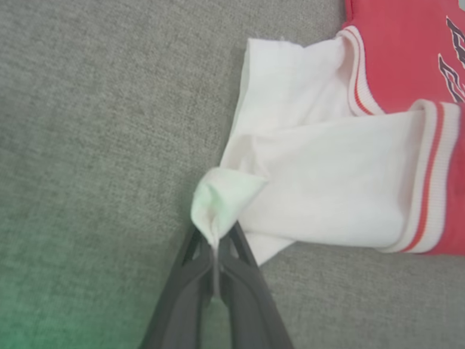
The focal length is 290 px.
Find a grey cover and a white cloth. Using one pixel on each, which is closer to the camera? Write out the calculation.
Grey cover: pixel (38, 78), depth ≈ 8.5 cm
White cloth: pixel (332, 159), depth ≈ 10.9 cm
Depths: 8.5 < 10.9
Closer: grey cover
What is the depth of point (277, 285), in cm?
10.4
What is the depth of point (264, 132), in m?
0.11
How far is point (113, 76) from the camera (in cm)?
9.4
